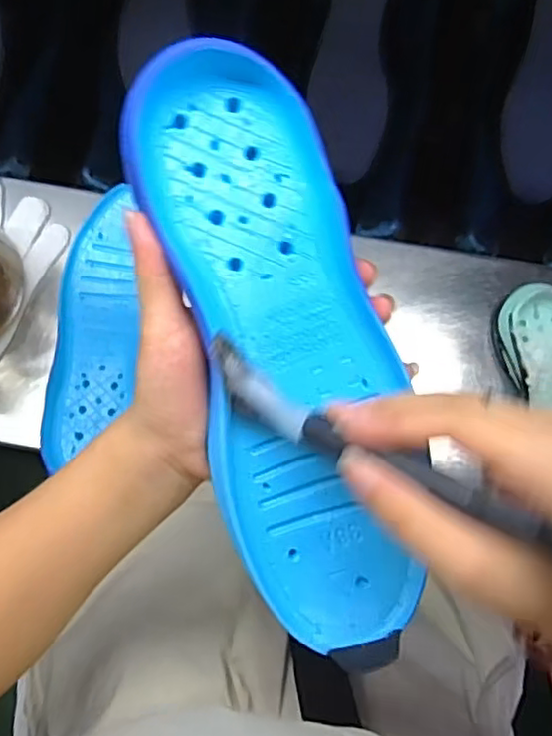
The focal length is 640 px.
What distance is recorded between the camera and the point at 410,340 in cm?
56.8

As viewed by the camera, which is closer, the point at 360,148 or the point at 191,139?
the point at 191,139

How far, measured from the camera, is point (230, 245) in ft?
0.923

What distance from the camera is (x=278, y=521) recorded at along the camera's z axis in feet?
0.949

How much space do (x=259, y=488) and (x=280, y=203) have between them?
128 mm

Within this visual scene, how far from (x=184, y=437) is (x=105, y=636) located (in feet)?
0.737

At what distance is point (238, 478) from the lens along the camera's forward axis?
285mm

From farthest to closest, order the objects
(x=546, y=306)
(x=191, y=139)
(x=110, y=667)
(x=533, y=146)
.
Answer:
(x=533, y=146) → (x=546, y=306) → (x=110, y=667) → (x=191, y=139)

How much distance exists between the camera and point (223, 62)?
0.873 feet

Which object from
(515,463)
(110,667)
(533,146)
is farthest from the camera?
(533,146)

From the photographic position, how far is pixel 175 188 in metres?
0.276

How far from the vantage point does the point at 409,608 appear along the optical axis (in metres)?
0.284

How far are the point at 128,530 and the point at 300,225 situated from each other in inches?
6.63

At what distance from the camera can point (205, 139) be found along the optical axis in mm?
278

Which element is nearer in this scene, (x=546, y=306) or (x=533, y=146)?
(x=546, y=306)

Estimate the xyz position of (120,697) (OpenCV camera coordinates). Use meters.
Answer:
(-0.092, 0.195, 0.381)

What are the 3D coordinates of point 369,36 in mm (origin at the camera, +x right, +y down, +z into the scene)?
(89, -314, 600)

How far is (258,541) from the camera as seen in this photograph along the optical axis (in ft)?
0.938

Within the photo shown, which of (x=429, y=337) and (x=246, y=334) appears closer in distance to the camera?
(x=246, y=334)

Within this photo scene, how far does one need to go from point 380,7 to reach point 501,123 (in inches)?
6.32

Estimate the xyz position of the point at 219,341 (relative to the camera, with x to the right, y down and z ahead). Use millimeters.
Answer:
(-24, -11, 267)

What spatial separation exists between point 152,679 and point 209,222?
279 millimetres

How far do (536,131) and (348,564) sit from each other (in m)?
0.504
